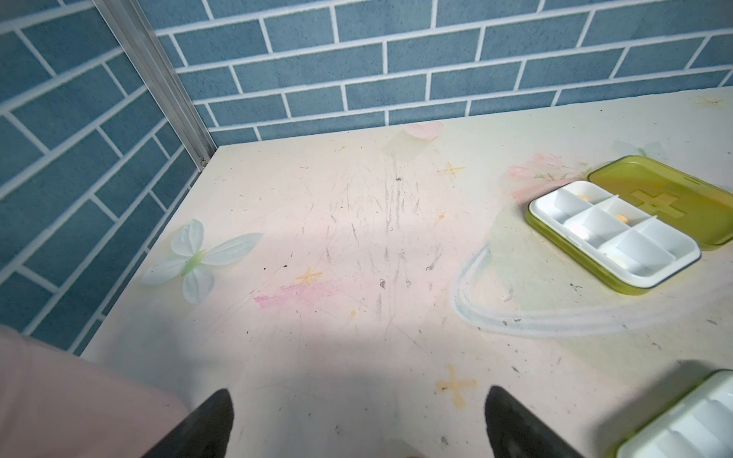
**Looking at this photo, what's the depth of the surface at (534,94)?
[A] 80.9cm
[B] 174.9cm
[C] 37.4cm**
C

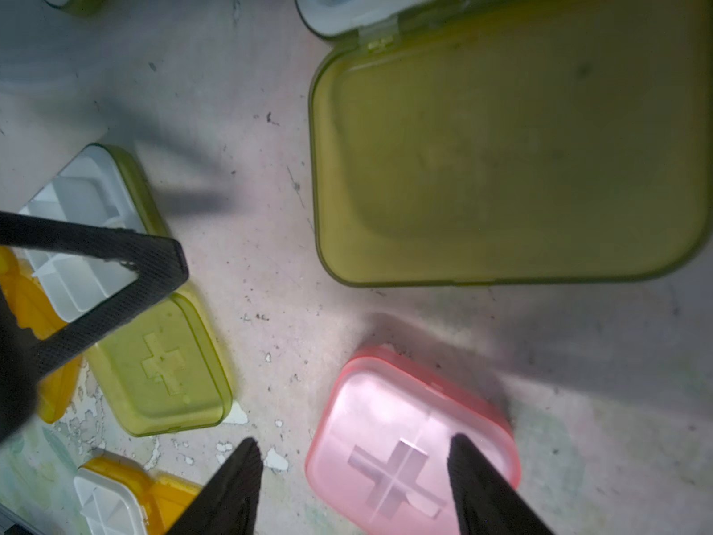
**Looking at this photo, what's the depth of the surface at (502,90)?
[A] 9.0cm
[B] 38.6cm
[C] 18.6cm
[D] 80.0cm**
A

